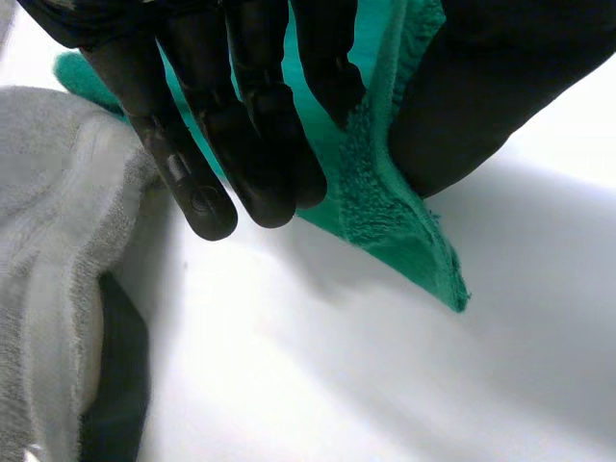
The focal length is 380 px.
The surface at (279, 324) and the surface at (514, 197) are 127 millimetres apart.
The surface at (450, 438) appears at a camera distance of 148 millimetres.
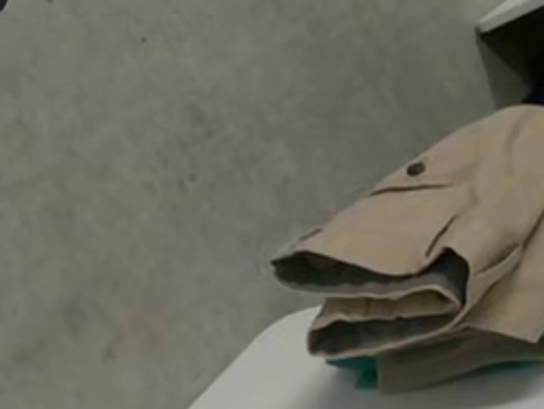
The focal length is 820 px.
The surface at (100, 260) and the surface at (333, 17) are 666 millimetres apart.
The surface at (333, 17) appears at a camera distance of 1348 millimetres.
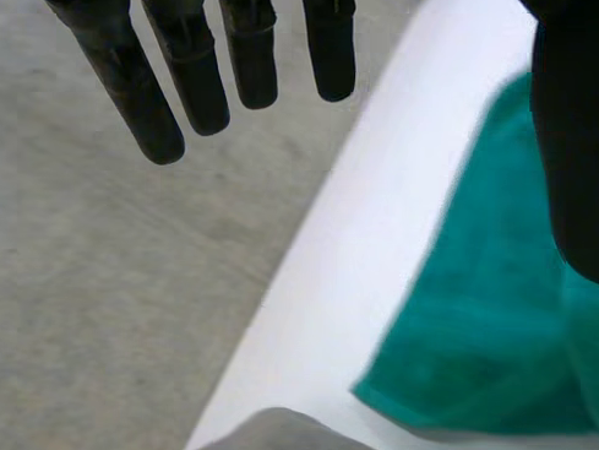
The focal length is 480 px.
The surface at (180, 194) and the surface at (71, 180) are 142 millimetres apart.
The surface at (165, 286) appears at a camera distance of 689 millimetres.
